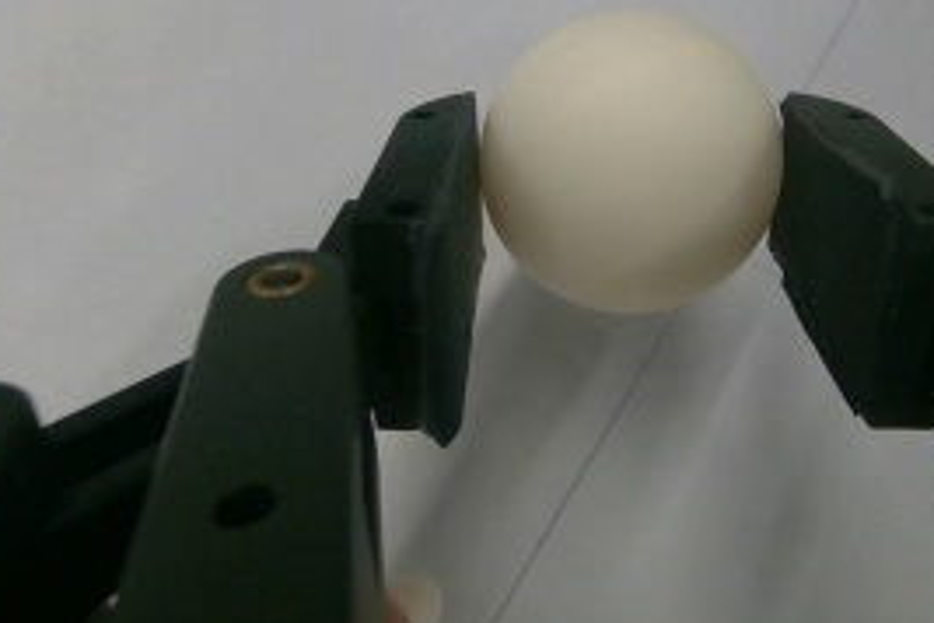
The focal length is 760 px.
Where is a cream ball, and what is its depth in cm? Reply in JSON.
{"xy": [627, 159], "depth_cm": 7.7}
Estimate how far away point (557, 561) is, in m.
0.113
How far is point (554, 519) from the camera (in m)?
0.116
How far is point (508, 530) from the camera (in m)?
0.114
